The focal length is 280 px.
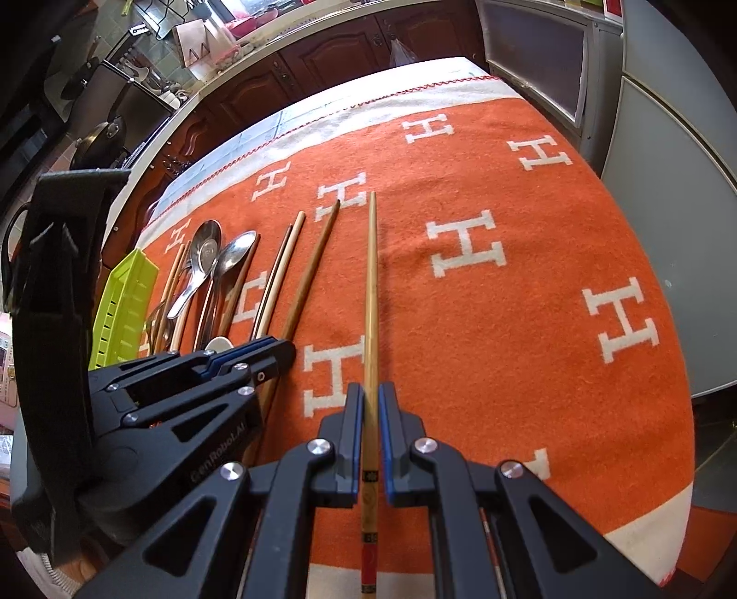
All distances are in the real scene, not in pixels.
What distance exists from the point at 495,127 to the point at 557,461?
26.5cm

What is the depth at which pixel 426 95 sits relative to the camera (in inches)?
9.91

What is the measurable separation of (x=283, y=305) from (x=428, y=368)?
0.111 m

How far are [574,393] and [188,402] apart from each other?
7.03 inches

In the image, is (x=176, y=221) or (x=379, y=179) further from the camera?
(x=176, y=221)

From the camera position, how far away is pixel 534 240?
15.0 cm

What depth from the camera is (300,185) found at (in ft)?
0.811

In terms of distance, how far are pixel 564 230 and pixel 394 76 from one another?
14.45 inches

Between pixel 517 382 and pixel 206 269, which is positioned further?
pixel 206 269

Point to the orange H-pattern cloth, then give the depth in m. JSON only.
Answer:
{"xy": [507, 323], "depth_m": 0.139}

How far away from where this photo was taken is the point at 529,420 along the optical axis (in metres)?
0.117

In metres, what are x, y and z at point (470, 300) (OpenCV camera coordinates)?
(0.057, -0.010, 0.152)

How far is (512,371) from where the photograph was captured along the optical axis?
0.130 meters

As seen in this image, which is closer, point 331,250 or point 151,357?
point 151,357

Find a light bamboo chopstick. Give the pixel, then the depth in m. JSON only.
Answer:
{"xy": [371, 295], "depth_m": 0.149}

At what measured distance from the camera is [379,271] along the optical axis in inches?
7.05

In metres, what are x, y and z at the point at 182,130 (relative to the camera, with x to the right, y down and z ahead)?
(-0.622, -0.624, 0.624)

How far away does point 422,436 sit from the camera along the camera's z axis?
0.087 m

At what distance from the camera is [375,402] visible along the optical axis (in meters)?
0.117
